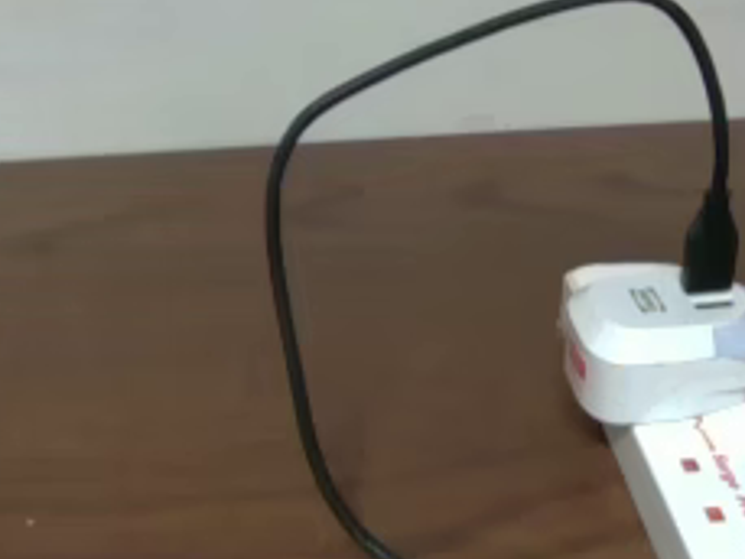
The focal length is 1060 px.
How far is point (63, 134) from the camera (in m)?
0.60
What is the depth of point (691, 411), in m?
0.34
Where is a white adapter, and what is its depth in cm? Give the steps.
Pixel: (671, 352)
Endpoints: (671, 268), (671, 417)
Size in pixels = 417 - 268 = 149 px
Real size ≈ 5.0 cm
Distance = focal length · real size / size in pixels = 1060 · 5.0 / 149 = 35.6 cm
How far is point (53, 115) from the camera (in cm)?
59.7
